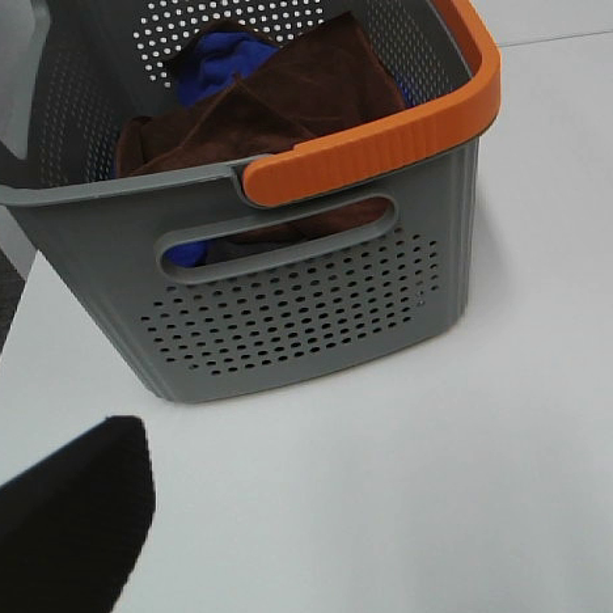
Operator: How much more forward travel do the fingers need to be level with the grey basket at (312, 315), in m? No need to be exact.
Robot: 0.24 meters from the fingertips.
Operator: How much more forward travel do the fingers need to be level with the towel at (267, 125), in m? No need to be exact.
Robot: 0.42 meters from the fingertips.
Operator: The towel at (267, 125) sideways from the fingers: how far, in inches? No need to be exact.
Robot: 4 inches to the left, approximately.
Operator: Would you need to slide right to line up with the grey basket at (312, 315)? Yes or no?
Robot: no
